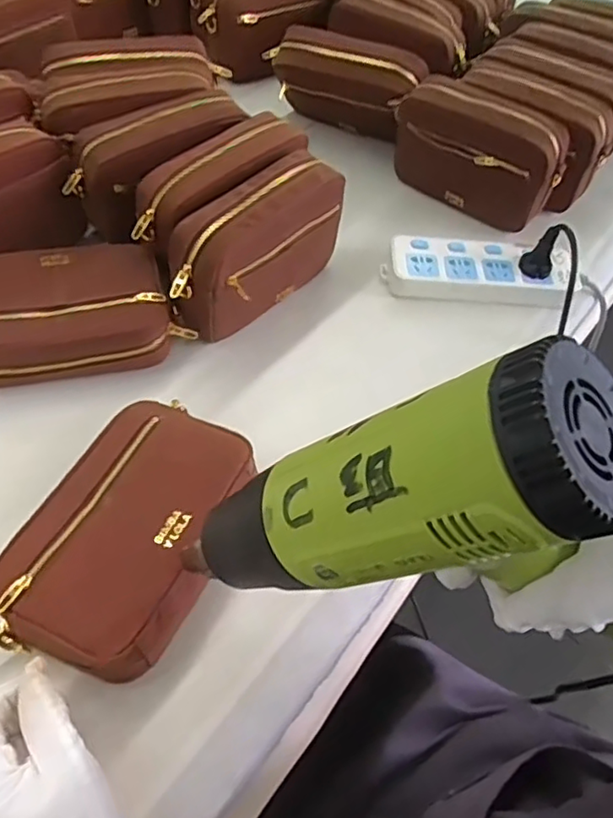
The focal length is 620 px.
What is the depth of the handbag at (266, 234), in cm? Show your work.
Endpoints: (169, 298), (344, 186)
Real size ≈ 20.0 cm
Size in the image = √((344 - 169)² + (298 - 186)²) = 208 px
Distance from the camera = focal length · real size / size in the image = 620 · 20.0 / 208 = 59.6 cm
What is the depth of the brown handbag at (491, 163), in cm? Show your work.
Endpoints: (395, 110), (555, 184)
Real size ≈ 20.4 cm
Size in the image = √((555 - 395)² + (184 - 110)²) = 176 px
Distance from the camera = focal length · real size / size in the image = 620 · 20.4 / 176 = 71.9 cm
